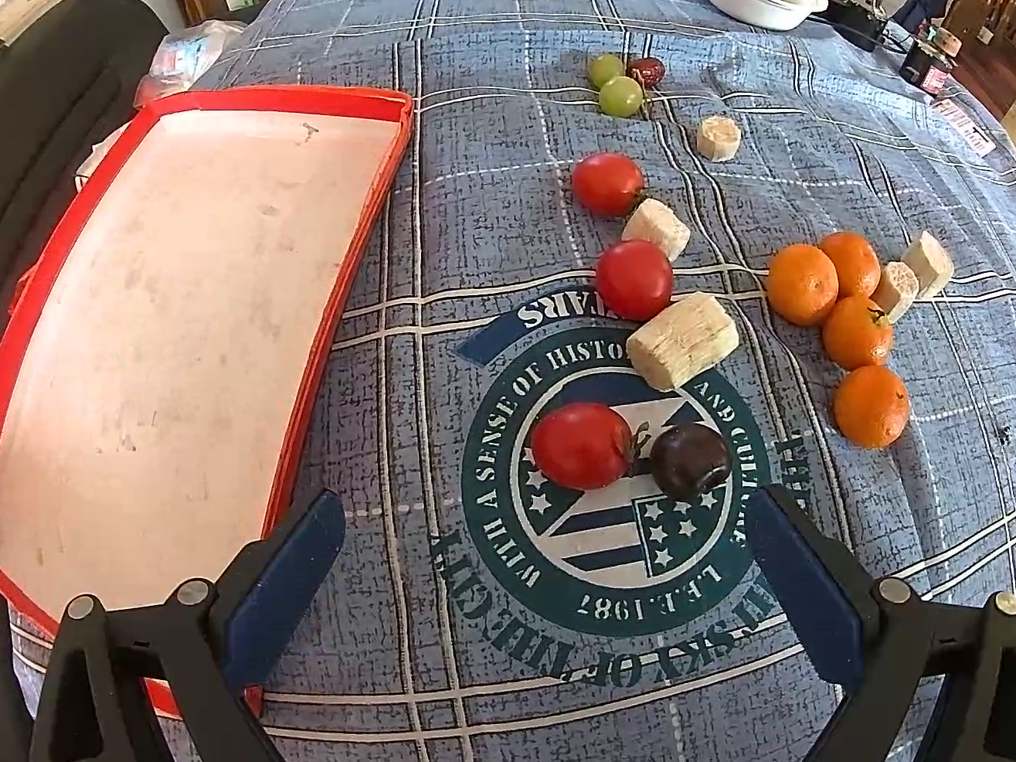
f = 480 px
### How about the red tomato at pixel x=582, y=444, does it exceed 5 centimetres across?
no

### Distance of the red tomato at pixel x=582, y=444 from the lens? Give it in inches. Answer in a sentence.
The distance between the lens and the red tomato at pixel x=582, y=444 is 5.9 inches.

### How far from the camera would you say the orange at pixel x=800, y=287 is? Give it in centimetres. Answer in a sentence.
From the lens, the orange at pixel x=800, y=287 is about 18.4 centimetres away.

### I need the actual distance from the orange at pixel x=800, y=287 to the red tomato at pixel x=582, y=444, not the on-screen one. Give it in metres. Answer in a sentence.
Between the orange at pixel x=800, y=287 and the red tomato at pixel x=582, y=444, the distance is 0.119 metres.

